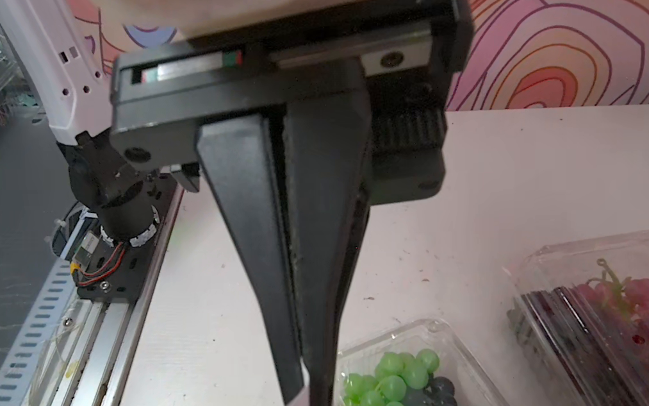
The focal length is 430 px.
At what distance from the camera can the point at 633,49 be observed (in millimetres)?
727

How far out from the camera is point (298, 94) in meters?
0.123

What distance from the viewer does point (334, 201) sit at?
0.388 feet

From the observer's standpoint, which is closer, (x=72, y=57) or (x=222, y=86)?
(x=222, y=86)

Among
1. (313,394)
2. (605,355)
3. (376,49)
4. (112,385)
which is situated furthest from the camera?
(112,385)

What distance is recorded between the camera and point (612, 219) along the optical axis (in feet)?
1.779

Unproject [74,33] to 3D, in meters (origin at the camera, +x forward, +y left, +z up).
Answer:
(0.369, 0.222, 0.139)

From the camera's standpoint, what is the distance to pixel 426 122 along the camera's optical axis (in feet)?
0.530

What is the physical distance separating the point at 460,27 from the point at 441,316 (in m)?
0.351

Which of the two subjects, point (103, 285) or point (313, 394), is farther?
point (103, 285)

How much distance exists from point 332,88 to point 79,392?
1.273 ft

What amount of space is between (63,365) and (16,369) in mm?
47

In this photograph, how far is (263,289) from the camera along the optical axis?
0.117 metres

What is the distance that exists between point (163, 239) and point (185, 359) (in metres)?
0.163

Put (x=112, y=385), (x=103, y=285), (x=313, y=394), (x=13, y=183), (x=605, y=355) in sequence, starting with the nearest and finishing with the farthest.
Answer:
(x=313, y=394)
(x=605, y=355)
(x=112, y=385)
(x=103, y=285)
(x=13, y=183)

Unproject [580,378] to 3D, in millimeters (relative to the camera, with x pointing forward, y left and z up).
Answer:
(350, -194, -128)

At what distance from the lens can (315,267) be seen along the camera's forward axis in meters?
0.116

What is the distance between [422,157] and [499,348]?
1.051 feet

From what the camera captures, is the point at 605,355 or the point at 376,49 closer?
the point at 376,49

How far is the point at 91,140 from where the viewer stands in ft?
1.301

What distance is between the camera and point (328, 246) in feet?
0.384

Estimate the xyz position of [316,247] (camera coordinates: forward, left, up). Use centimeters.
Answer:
(11.7, 0.3, -1.2)

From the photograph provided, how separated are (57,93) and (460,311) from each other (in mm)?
427
